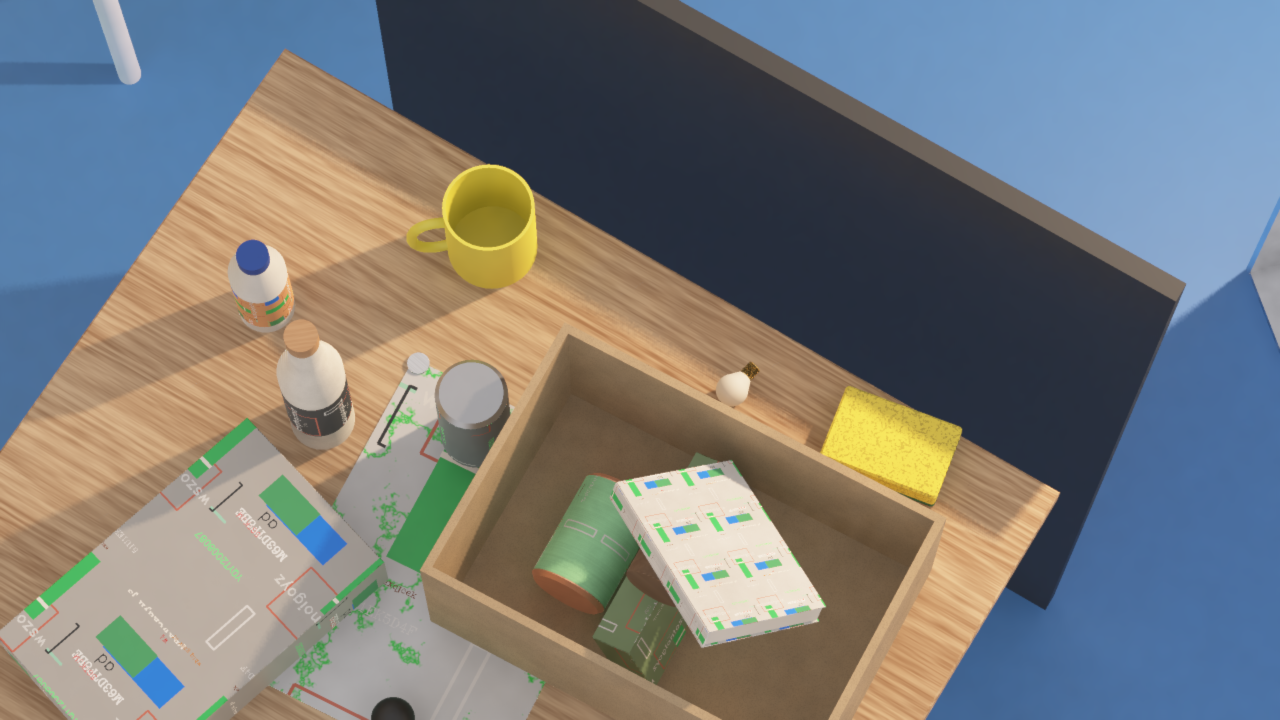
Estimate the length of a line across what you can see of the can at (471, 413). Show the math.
True span ≈ 6.4 cm
Opposite edges: (438, 418), (509, 408)
Span in the image = √((509 - 438)² + (418 - 408)²) = 72 px
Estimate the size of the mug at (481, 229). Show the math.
True span ≈ 11.0 cm
Opposite edges: (456, 271), (515, 173)
Span in the image = √((515 - 456)² + (271 - 173)²) = 114 px
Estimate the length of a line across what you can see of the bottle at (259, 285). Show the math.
True span ≈ 5.3 cm
Opposite edges: (233, 293), (288, 277)
Span in the image = √((288 - 233)² + (293 - 277)²) = 57 px
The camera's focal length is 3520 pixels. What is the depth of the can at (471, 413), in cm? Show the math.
Distance from the camera = focal length × true span / span in the image = 3520 × 6.4 / 72 = 312.9 cm
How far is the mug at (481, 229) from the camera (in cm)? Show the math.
Distance from the camera = focal length × true span / span in the image = 3520 × 11.0 / 114 = 339.6 cm
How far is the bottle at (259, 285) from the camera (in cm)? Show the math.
Distance from the camera = focal length × true span / span in the image = 3520 × 5.3 / 57 = 327.3 cm
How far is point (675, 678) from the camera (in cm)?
318.8
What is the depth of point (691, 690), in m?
3.184
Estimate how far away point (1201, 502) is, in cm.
416.8
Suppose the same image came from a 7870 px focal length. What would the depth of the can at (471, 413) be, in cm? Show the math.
Distance from the camera = focal length × true span / span in the image = 7870 × 6.4 / 72 = 699.6 cm
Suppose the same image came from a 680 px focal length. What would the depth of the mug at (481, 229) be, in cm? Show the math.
Distance from the camera = focal length × true span / span in the image = 680 × 11.0 / 114 = 65.6 cm
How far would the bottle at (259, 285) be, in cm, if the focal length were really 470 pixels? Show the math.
Distance from the camera = focal length × true span / span in the image = 470 × 5.3 / 57 = 43.7 cm
